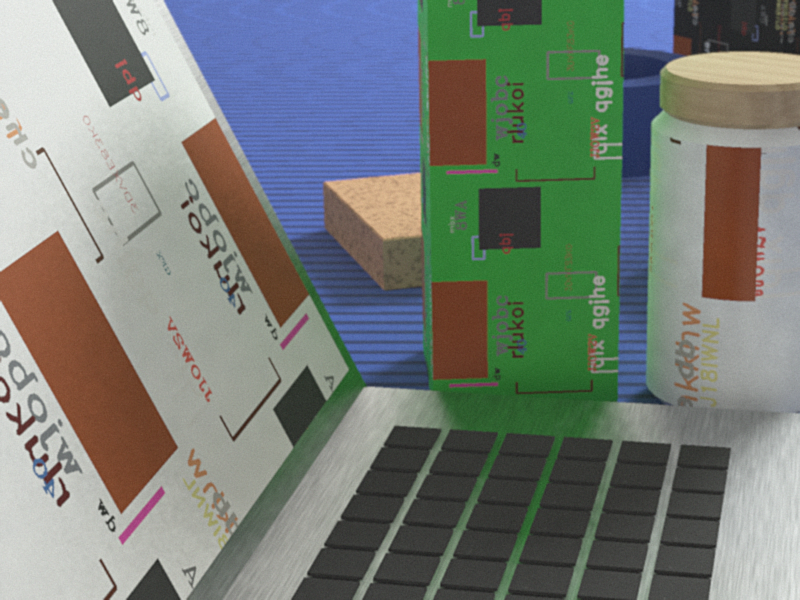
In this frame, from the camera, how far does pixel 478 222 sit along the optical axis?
0.656 meters

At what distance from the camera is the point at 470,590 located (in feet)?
1.711

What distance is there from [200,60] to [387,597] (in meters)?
0.846

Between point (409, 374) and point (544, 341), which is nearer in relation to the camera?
point (544, 341)

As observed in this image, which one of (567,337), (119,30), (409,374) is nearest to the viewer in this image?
(119,30)

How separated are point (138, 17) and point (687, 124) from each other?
186 mm

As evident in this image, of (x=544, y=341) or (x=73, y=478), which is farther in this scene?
(x=544, y=341)

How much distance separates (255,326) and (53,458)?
0.482 feet

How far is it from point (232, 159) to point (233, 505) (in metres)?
0.146

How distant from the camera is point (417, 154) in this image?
1.045 metres

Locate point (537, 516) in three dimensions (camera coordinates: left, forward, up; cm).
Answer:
(-4.1, 56.4, -6.4)

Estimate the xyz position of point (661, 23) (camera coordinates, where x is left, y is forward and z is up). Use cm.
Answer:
(-19.5, 141.6, 20.6)

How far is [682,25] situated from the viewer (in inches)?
43.89

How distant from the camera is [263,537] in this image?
1.824 ft

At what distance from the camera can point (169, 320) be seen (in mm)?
556

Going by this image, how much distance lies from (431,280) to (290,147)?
16.49 inches

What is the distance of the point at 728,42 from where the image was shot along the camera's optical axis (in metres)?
1.082

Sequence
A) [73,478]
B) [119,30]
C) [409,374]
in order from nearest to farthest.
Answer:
[73,478] < [119,30] < [409,374]

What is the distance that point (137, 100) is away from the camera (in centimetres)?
59.5

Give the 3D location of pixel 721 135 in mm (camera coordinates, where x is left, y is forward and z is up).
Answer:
(-106, 629, 54)

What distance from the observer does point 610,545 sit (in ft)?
1.785

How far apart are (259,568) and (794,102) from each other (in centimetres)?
23.7
